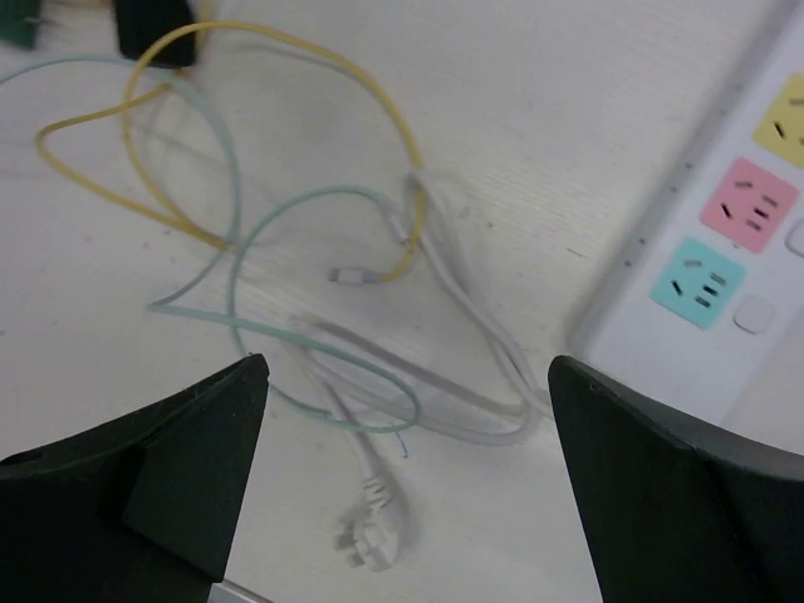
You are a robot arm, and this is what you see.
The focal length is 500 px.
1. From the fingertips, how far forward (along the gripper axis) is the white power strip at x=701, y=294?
about 7.5 cm
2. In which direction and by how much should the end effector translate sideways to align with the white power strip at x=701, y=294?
14.0 cm to the right
